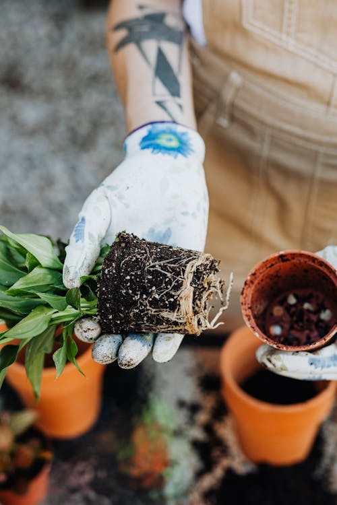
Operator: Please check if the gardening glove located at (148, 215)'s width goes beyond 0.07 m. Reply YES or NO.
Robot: YES
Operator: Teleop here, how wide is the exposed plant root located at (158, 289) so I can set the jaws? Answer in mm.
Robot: 62 mm
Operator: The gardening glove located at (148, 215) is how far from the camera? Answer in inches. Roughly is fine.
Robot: 24 in
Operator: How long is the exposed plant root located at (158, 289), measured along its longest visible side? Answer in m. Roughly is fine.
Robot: 0.09 m
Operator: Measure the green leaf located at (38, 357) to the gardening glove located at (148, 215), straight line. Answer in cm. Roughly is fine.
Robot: 14 cm
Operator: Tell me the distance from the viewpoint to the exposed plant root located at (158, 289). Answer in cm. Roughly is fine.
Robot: 56 cm
